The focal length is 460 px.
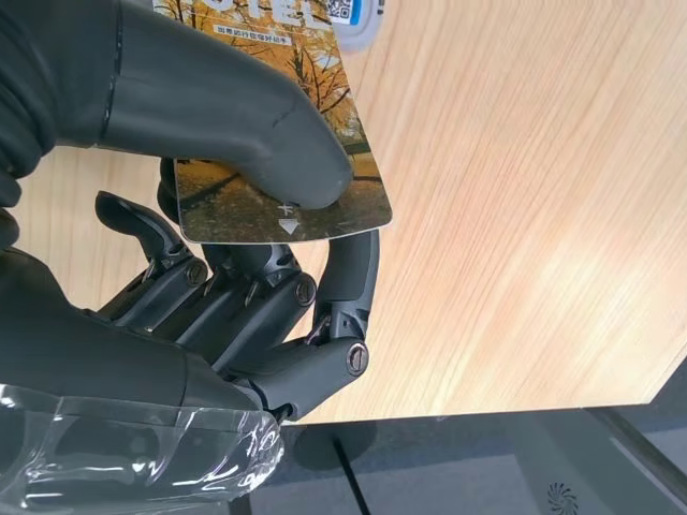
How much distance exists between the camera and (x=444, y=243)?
26.8cm

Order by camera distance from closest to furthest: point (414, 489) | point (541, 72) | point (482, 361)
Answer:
point (541, 72), point (482, 361), point (414, 489)

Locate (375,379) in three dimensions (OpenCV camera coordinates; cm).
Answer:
(2.1, 8.0, 30.4)

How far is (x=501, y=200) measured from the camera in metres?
0.27

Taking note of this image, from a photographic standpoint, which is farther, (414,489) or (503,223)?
(414,489)

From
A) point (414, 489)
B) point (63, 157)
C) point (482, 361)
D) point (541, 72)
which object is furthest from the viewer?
point (414, 489)

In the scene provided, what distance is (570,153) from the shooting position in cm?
26.8

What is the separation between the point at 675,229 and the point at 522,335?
0.14 meters

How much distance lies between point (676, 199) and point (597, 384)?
0.578 feet

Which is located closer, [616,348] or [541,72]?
[541,72]

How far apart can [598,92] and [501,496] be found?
2218mm

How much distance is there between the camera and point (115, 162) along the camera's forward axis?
7.41 inches

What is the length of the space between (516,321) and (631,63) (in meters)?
0.17

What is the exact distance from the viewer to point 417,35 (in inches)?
8.08

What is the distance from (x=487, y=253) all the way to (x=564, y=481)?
1.09 m

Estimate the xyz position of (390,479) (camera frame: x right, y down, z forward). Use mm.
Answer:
(175, 832, 1722)

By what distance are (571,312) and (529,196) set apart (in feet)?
0.39

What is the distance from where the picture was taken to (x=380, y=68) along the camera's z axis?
0.21m

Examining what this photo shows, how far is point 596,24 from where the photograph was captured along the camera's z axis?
234 millimetres

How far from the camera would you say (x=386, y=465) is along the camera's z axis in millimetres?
1676

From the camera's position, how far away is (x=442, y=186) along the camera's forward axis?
249 mm

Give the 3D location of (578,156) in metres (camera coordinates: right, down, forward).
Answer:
(0.136, -0.059, 0.272)

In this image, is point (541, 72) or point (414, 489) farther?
point (414, 489)
